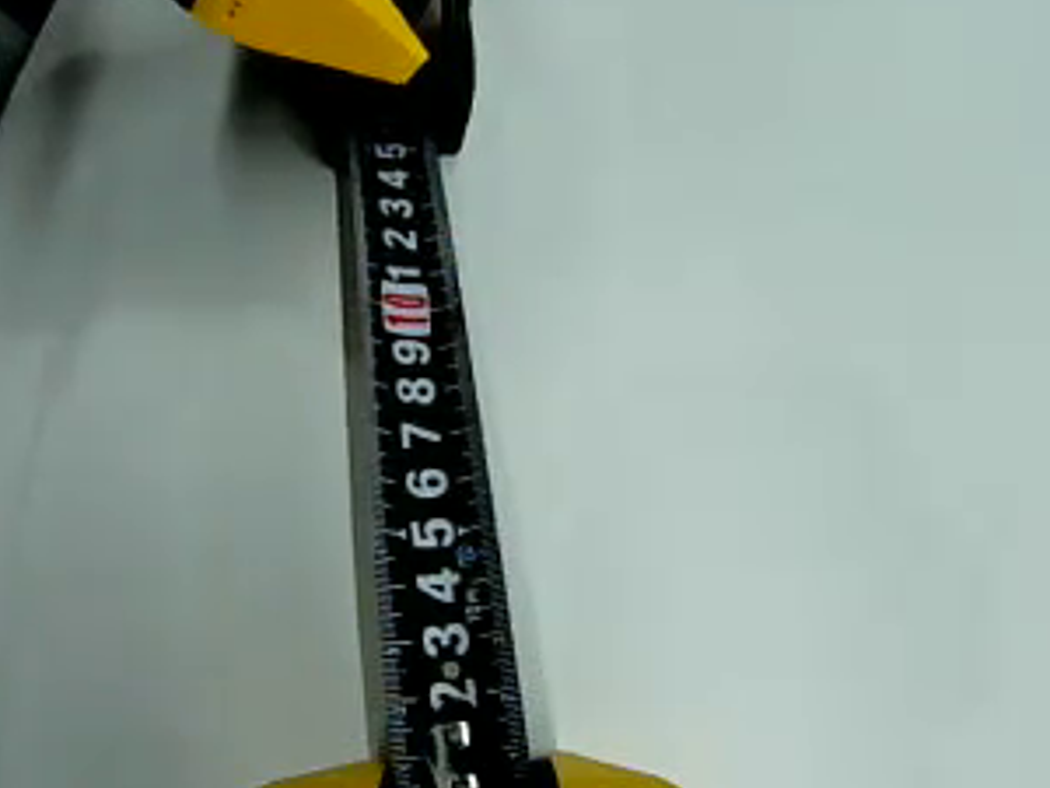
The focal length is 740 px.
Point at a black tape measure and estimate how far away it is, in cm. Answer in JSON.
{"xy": [453, 726], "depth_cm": 11.2}
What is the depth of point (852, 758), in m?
0.125
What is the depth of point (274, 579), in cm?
14.3
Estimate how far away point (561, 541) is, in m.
0.146
